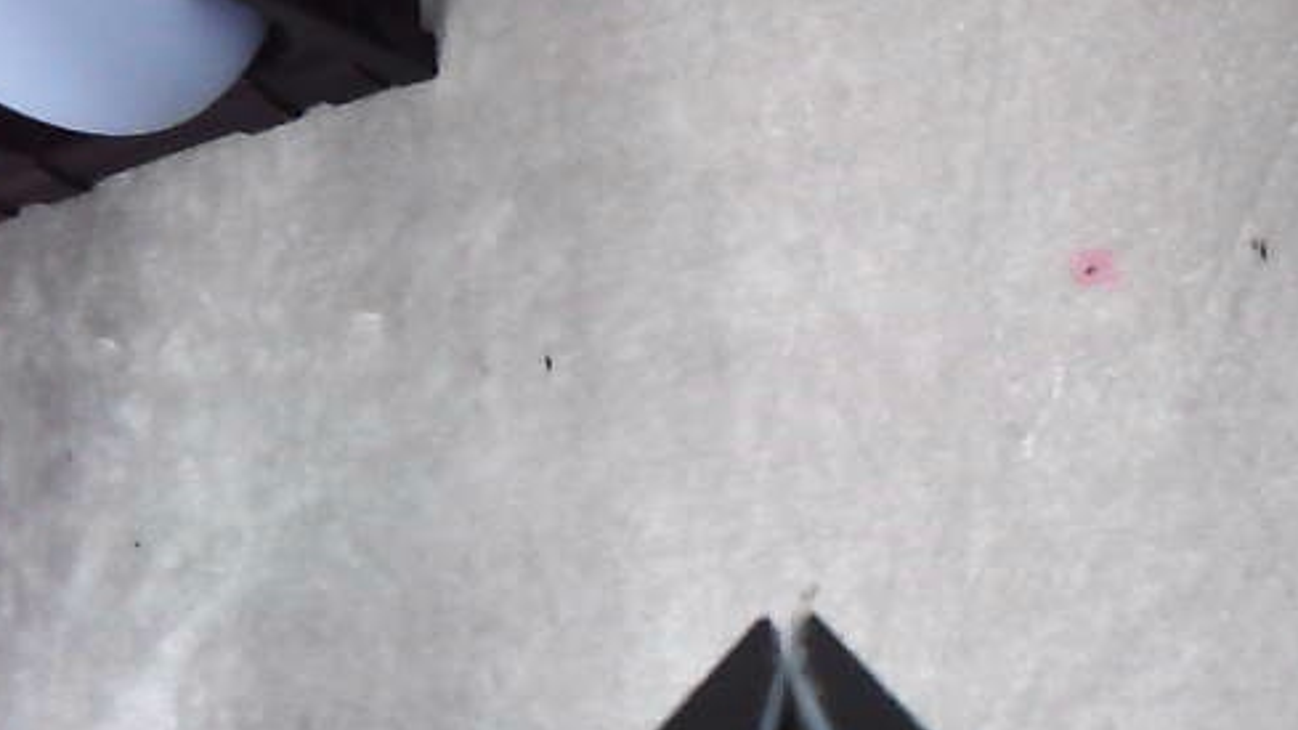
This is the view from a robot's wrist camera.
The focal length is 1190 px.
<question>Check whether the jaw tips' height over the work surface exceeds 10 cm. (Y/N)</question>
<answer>Y</answer>
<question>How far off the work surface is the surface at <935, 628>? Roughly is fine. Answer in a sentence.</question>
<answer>Its height is 0 cm.</answer>
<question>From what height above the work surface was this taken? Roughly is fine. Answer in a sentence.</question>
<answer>It's 29 cm up.</answer>
